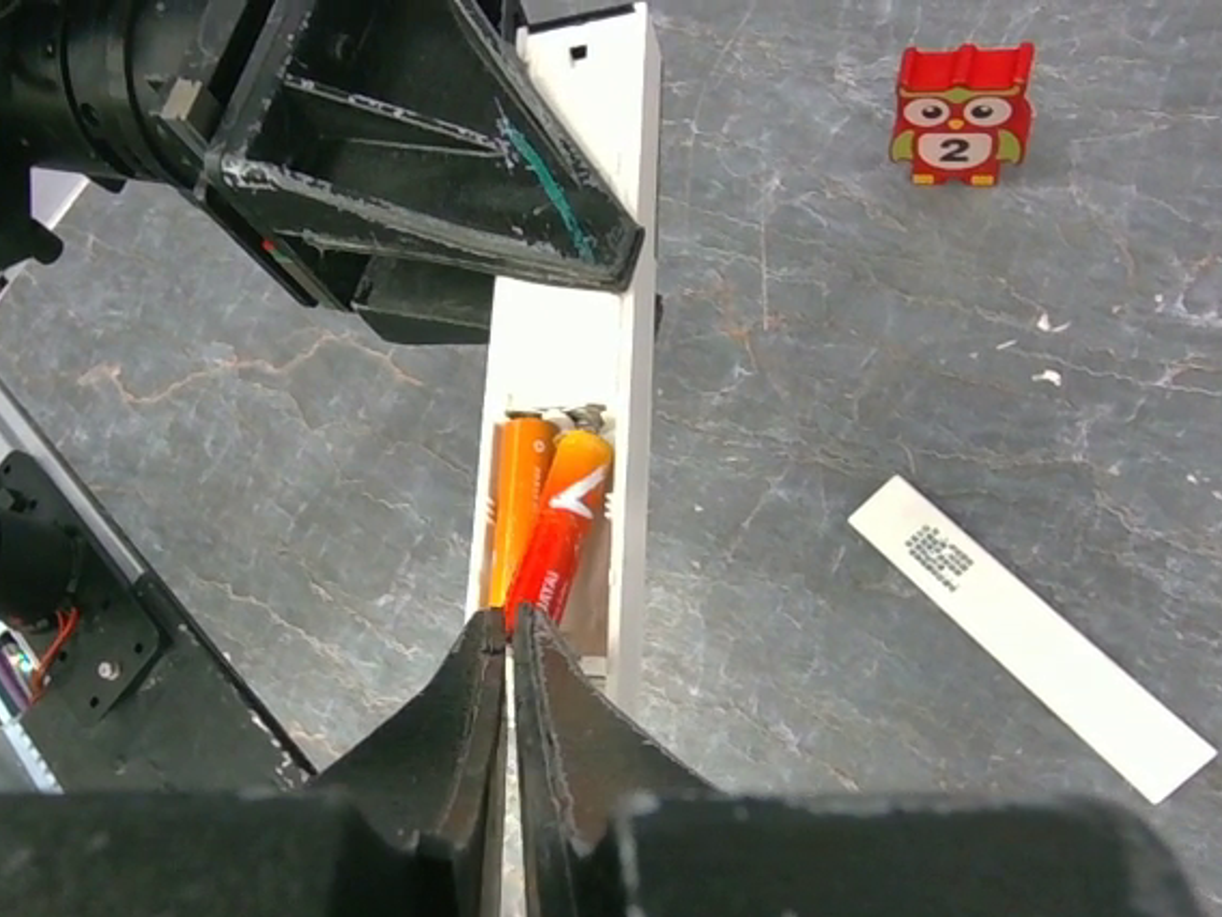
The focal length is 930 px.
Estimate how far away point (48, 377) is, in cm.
62.7
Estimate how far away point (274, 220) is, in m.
0.197
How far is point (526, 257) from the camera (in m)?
0.179
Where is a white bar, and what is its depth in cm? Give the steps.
Pixel: (1083, 687)
Edges: (1005, 666), (1054, 611)
Size in the image = √((1054 − 1005)² + (666 − 611)²) = 74 px
True size ≈ 2.8 cm
Distance from the camera = focal length × true size ÷ size in the image = 930 × 2.8 ÷ 74 = 35.2 cm
